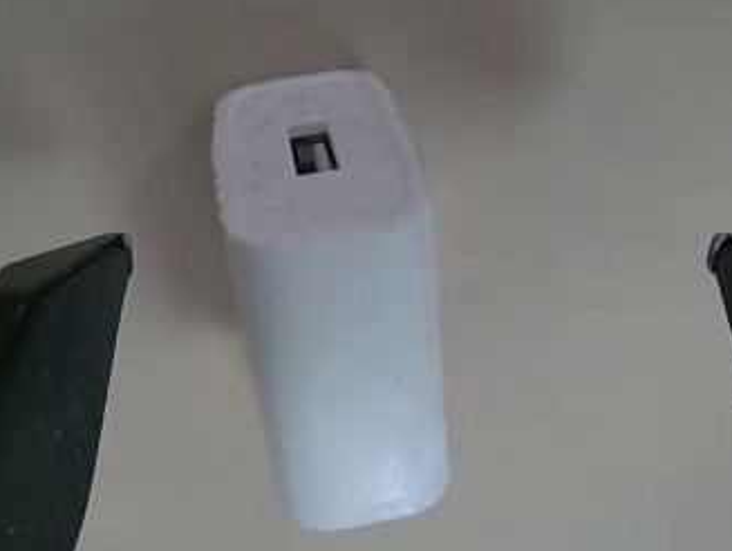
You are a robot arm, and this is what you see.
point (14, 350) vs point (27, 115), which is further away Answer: point (27, 115)
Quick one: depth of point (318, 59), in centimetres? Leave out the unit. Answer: 11.1
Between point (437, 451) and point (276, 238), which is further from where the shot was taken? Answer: point (437, 451)
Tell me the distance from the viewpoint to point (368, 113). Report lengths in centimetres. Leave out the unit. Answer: 10.2
